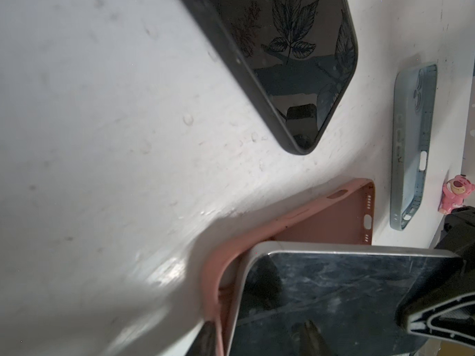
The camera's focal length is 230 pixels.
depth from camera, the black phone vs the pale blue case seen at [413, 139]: closer
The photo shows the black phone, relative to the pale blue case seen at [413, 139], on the left.
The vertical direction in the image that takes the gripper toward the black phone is up.
